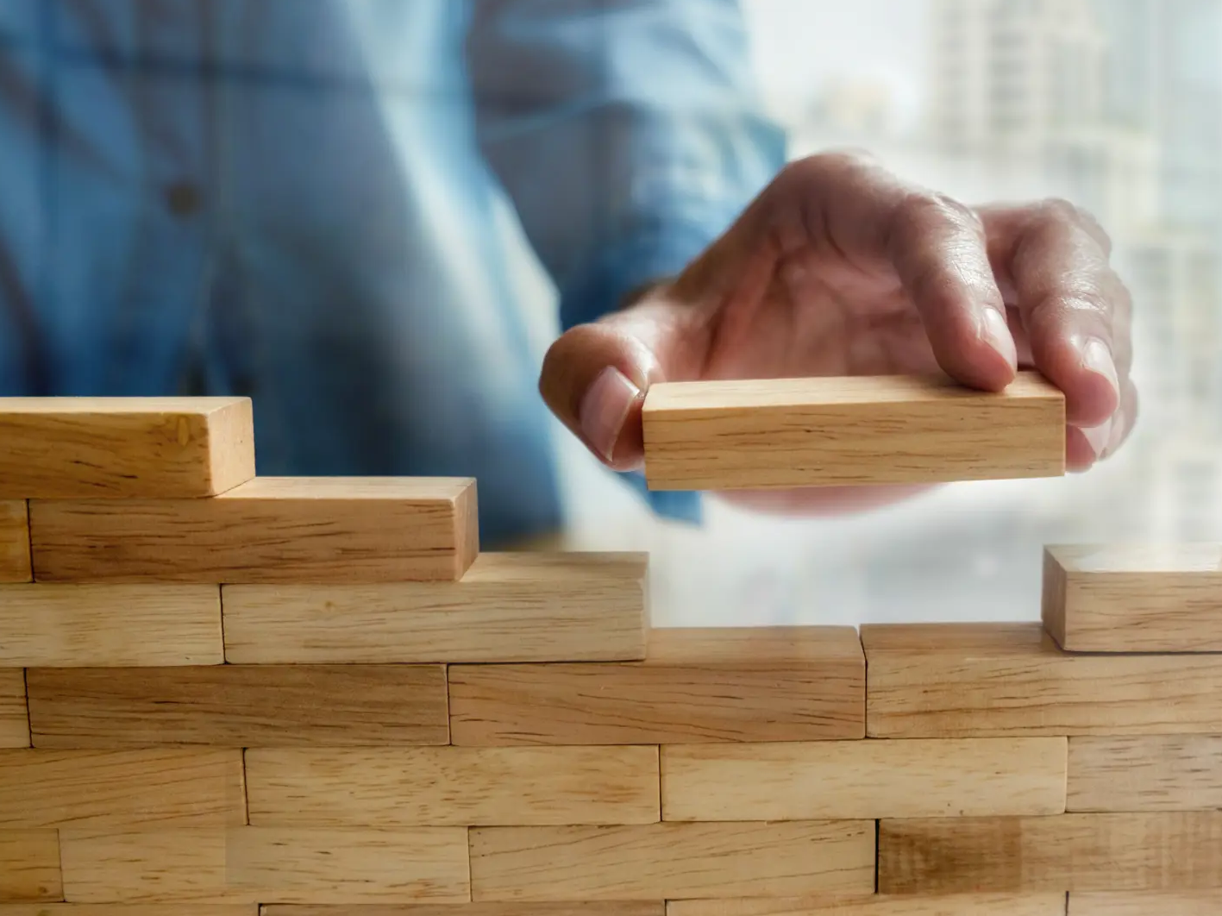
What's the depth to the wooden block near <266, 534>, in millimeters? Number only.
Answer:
224
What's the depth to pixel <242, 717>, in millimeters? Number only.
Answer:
229
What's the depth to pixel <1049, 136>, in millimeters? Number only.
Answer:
335
